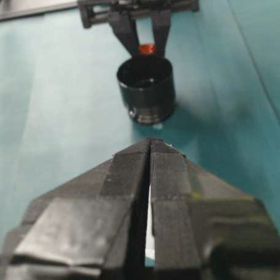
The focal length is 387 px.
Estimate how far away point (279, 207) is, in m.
0.401
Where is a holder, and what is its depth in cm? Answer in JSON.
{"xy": [146, 90], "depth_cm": 45.6}
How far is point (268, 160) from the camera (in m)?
0.447
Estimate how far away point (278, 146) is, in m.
0.461
